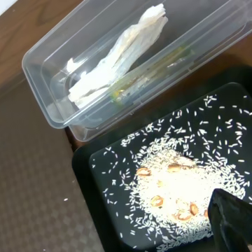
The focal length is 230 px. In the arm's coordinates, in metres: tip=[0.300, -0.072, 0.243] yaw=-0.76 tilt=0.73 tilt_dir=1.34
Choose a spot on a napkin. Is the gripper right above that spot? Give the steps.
Napkin: at (117, 56)
Spot straight below the gripper: (166, 180)
Gap right in the image: about -0.063 m
Gap up in the image: about 0.188 m
Image right, in the arm's axes = (cos(yaw), sin(yaw)) = (cos(-0.76), sin(-0.76)) = (0.725, -0.689)
Image up, in the arm's axes = (-sin(yaw), cos(yaw)) = (0.689, 0.725)
Move = gap right * image right + gap up * image up = -0.063 * (0.725, -0.689) + 0.188 * (0.689, 0.725) = (0.084, 0.180) m
Target = tip + move = (0.300, -0.072) + (0.084, 0.180) = (0.384, 0.108) m
Distance to move = sqrt(0.084^2 + 0.180^2) = 0.199 m
Lined up (within 0.02 m)? 0.199 >= 0.02, so no
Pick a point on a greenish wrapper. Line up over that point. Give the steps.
Greenish wrapper: at (151, 78)
Spot straight below the gripper: (166, 180)
Gap right in the image: about -0.011 m
Gap up in the image: about 0.142 m
Image right, in the arm's axes = (cos(yaw), sin(yaw)) = (cos(-0.76), sin(-0.76)) = (0.725, -0.689)
Image up, in the arm's axes = (-sin(yaw), cos(yaw)) = (0.689, 0.725)
Move = gap right * image right + gap up * image up = -0.011 * (0.725, -0.689) + 0.142 * (0.689, 0.725) = (0.090, 0.111) m
Target = tip + move = (0.300, -0.072) + (0.090, 0.111) = (0.390, 0.039) m
Distance to move = sqrt(0.090^2 + 0.111^2) = 0.143 m
Already lined up (within 0.02 m)? 0.143 >= 0.02, so no
